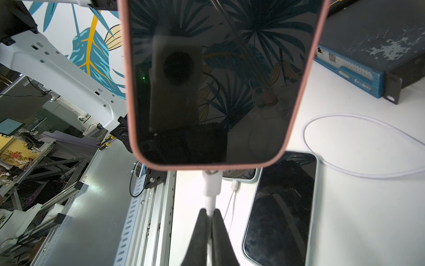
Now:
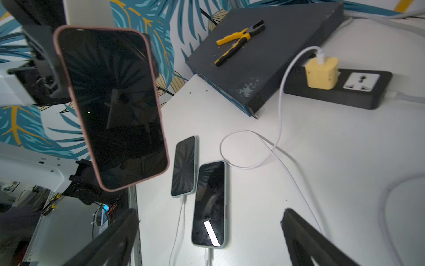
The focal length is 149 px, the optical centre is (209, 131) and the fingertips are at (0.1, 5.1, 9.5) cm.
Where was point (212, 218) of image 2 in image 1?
[283, 232]
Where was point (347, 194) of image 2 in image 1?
out of view
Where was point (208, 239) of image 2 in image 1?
[271, 261]
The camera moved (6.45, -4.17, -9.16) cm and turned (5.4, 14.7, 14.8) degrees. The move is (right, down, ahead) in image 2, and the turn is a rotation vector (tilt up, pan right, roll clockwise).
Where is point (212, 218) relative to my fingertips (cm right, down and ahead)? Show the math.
Same point in image 1: (283, 232)
Lens distortion: small
Without the rotation = (283, 232) rotated by (-5.4, -14.7, -14.8) degrees = (266, 224)
Parallax in x = 266 - 212 = 54 px
Pixels from centre = 266 - 209 = 57 px
Depth = (focal length × move right - pixels from centre × move ahead) / parallax = (149 × 6.45 - 57 × (-9.16)) / 54 = (961.05 - (-522.12)) / 54 = 1483.17 / 54 = 27.5 cm
Right of the camera ≈ 0.6 cm
Down from the camera ≈ 14.9 cm
From the fingertips = (right, down, depth) - fingertips = (0.6, 14.9, 27.5) - (0.1, 5.1, 9.5) = (0.5, 9.8, 18.0) cm
Would the fingertips close on that exact spot? no
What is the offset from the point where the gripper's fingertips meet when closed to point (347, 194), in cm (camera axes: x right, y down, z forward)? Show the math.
Same point in image 1: out of view, so can't triangulate
Depth ≈ 20.8 cm
Right of the camera ≈ 19.4 cm
Down from the camera ≈ 8.2 cm
From the fingertips = (right, down, depth) - fingertips = (19.4, 8.2, 20.8) - (0.1, 5.1, 9.5) = (19.3, 3.1, 11.3) cm
Would the fingertips close on that exact spot? no
